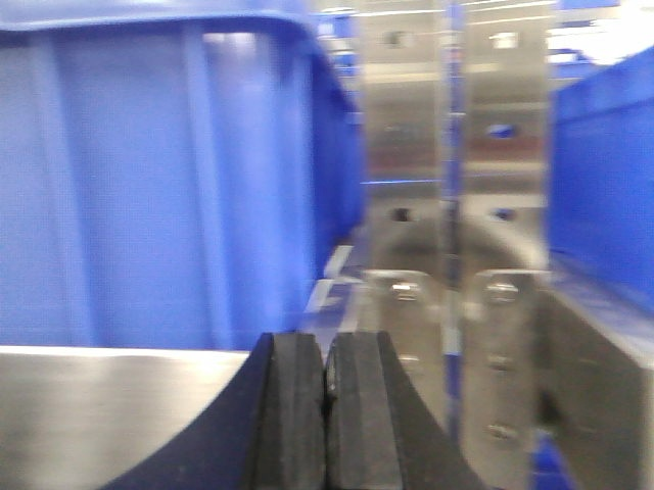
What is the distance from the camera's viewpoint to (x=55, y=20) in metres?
0.204

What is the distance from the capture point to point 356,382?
0.288ft

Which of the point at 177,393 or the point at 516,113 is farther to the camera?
the point at 516,113

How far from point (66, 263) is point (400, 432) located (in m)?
0.192

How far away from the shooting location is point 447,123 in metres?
0.285

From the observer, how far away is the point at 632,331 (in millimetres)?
226

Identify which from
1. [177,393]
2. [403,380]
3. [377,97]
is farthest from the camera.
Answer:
[377,97]

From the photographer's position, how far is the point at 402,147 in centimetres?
28.6

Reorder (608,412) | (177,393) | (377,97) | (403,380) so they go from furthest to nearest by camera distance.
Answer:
(377,97) > (608,412) > (177,393) > (403,380)

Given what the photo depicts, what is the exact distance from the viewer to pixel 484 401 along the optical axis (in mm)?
330

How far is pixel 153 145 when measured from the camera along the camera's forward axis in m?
0.214

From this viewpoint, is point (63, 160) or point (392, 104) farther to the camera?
point (392, 104)

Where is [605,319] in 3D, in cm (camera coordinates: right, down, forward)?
(13.9, 4.6, 24.4)

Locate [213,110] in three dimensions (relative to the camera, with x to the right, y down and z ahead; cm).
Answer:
(-4.2, -4.7, 21.0)

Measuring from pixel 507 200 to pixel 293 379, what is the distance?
0.239 meters

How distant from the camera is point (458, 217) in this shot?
0.301 metres

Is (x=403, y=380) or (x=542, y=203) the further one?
(x=542, y=203)

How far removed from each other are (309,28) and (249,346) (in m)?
0.144

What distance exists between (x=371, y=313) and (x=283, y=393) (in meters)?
0.233

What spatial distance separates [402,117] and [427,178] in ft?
0.122

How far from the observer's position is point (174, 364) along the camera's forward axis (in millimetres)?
202

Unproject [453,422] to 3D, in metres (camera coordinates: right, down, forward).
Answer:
(0.091, 0.130, 0.334)

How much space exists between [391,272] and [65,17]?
0.210 meters
